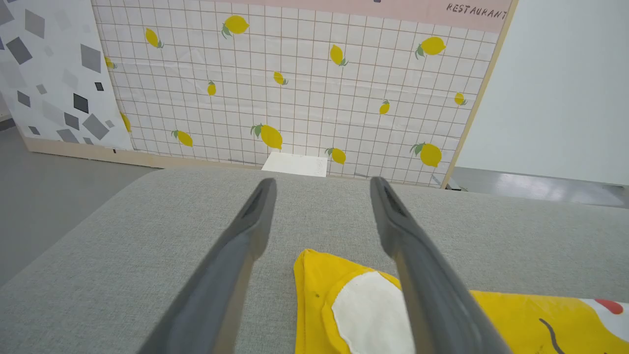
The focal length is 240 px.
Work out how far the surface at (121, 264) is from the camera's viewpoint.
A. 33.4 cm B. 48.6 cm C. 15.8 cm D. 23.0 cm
D
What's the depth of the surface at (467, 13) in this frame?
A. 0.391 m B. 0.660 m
B
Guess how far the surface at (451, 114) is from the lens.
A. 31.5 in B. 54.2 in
A
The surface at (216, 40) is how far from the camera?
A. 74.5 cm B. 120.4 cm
A
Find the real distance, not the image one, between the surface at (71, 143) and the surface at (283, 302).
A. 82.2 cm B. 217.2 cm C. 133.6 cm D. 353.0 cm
C
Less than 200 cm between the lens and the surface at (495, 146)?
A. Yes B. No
A
